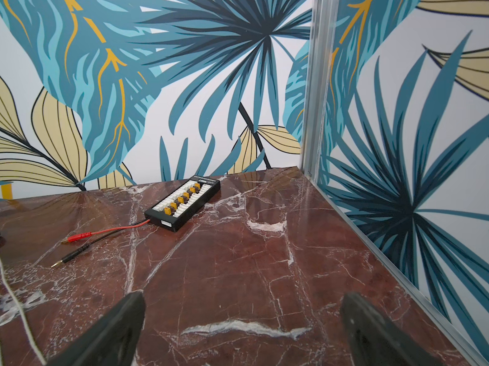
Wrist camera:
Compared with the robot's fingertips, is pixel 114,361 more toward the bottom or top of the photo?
bottom

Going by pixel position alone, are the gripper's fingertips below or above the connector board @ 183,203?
below

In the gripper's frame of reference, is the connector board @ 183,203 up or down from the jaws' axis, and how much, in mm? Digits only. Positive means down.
114

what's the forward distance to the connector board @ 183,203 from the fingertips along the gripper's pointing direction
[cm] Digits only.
26.4

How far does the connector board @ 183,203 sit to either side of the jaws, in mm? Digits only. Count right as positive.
-109

